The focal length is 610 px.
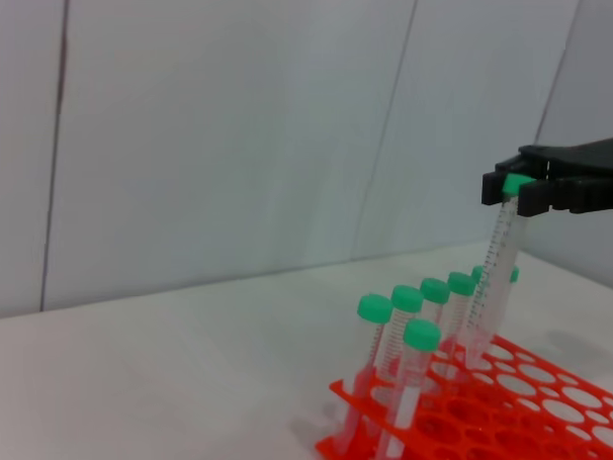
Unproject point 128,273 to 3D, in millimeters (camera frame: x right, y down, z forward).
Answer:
(-165, 40, 571)

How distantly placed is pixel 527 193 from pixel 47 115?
355 mm

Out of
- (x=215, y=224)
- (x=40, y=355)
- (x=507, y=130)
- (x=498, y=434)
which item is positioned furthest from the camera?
(x=507, y=130)

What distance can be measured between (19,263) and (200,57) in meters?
0.228

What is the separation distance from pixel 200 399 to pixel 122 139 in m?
0.225

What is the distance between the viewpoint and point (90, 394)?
42.8cm

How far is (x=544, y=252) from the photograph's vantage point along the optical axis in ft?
3.309

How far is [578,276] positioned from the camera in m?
0.957

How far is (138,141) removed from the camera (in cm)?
52.6

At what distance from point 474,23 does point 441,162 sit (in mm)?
181

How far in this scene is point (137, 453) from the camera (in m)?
0.385

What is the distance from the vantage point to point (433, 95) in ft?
2.546

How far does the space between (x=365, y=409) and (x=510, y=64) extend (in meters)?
0.639

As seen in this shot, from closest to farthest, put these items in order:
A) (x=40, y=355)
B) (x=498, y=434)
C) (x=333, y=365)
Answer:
(x=498, y=434) → (x=40, y=355) → (x=333, y=365)

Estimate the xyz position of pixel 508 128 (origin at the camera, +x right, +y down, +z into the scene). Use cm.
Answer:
(30.1, -15.1, 93.1)

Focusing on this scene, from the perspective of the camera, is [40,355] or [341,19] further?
[341,19]

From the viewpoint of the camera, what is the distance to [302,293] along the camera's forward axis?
66.7cm

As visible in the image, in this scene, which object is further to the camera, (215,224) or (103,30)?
(215,224)

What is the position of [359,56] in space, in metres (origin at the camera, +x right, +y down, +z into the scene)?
(0.057, -0.186, 0.662)

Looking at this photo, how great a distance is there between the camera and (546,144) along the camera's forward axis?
0.990 m

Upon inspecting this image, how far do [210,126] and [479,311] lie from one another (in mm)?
288

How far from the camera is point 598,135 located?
0.936m
